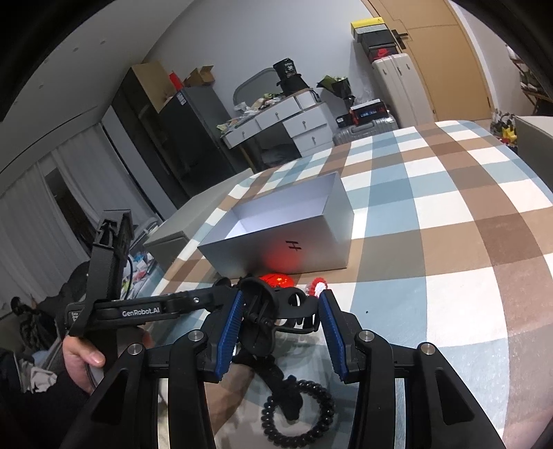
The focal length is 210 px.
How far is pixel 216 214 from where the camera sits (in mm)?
558

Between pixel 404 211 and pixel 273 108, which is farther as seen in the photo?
pixel 273 108

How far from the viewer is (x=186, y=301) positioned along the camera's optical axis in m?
0.15

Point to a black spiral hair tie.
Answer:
(327, 405)

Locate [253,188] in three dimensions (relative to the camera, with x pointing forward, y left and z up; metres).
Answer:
(0.632, 0.088, 0.157)

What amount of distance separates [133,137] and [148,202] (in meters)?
1.05

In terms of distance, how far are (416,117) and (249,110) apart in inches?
54.35

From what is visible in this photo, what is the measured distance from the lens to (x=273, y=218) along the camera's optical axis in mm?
315

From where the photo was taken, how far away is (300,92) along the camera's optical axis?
1.36m

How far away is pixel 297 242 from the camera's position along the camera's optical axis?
0.20 metres

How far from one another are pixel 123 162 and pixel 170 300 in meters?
3.48

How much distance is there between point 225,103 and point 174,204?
1.56 m

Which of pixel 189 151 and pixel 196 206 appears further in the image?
pixel 189 151

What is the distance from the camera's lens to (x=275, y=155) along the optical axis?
76.58 inches

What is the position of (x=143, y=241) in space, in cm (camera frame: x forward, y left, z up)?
(148.1, 113.9, -1.3)

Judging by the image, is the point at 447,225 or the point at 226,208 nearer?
the point at 447,225

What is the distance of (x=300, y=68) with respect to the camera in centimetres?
152.9

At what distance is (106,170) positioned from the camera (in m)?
2.38
